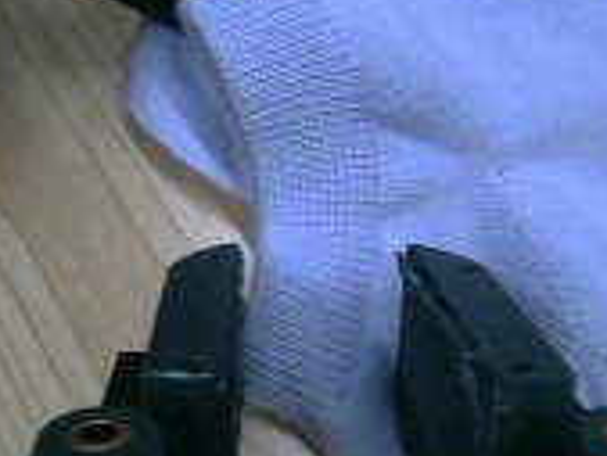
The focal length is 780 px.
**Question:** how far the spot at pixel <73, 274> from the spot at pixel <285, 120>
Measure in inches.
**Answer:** Close to 1.8in.

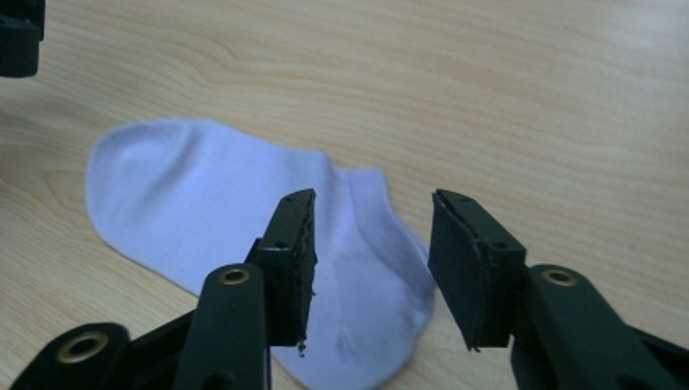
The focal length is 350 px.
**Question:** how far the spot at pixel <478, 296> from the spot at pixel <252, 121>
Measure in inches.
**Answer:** Close to 6.4in.

